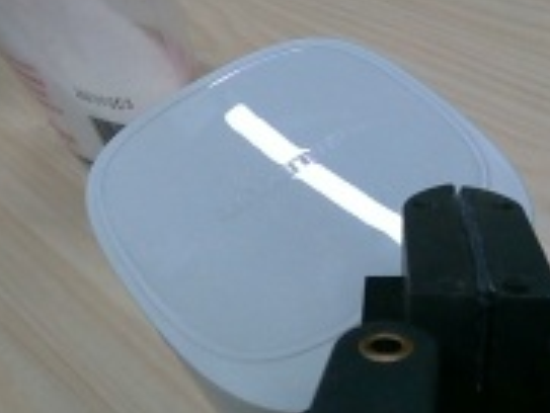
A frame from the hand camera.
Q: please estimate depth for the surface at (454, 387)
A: The depth is 0.079 m.
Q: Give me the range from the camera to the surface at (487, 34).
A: The depth is 0.331 m.
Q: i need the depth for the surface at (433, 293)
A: Close to 0.077 m.
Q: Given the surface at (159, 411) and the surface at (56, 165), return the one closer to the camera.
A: The surface at (159, 411) is closer to the camera.
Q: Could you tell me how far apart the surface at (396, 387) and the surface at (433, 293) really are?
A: About 0.016 m.
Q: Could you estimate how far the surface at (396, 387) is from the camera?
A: About 0.064 m from the camera.
